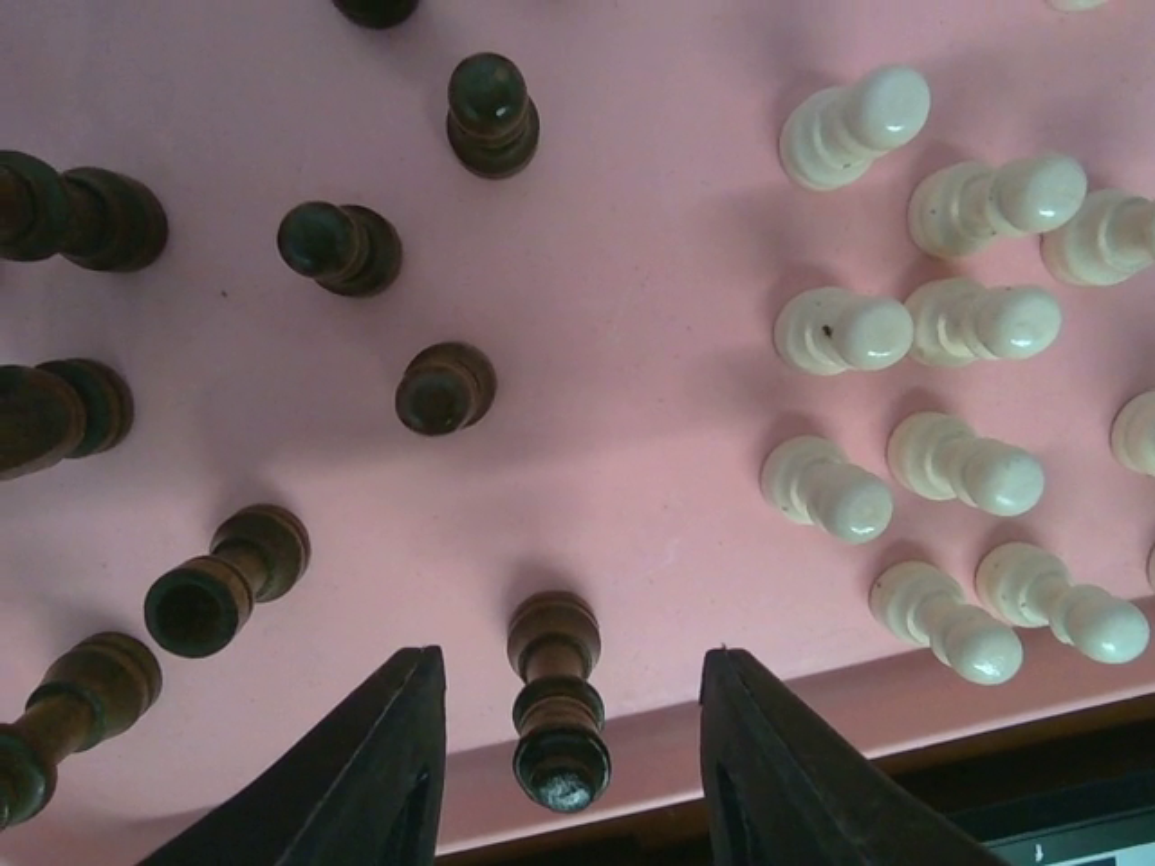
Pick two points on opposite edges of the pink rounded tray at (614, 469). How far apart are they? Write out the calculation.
Actual size: about 18.4 cm
Opposite edges: (134, 432), (1107, 432)
Size in pixels = 1107 - 134 = 973 px
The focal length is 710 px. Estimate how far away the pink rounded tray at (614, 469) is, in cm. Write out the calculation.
Distance from the camera = focal length * actual size / size in pixels = 710 * 18.4 / 973 = 13.4 cm
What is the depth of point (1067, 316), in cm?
13.2
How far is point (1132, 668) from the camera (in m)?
0.135
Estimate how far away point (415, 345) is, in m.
0.127
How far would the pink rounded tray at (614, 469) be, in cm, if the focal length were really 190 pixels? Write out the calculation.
Distance from the camera = focal length * actual size / size in pixels = 190 * 18.4 / 973 = 3.6 cm
